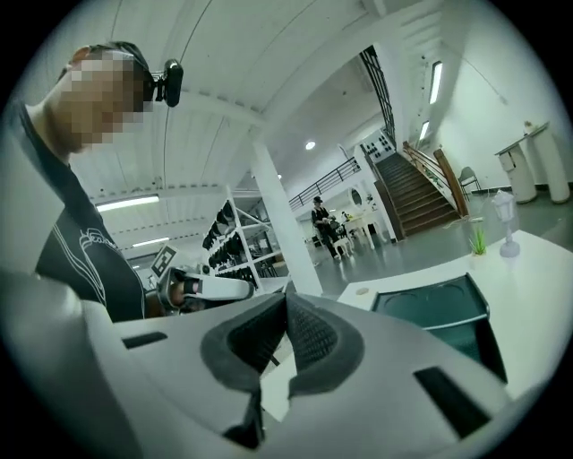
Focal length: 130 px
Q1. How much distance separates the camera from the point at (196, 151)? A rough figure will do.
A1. Roughly 1.7 m from the viewpoint.

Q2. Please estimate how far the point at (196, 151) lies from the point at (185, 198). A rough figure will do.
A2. About 1.5 m.

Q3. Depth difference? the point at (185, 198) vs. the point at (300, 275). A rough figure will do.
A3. Around 1.1 m, I think.

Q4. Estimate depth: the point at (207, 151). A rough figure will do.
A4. Depth: 1.8 m.

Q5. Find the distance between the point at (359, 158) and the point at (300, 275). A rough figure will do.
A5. My estimate is 2.9 m.

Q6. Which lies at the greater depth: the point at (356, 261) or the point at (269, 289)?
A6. Probably the point at (356, 261).

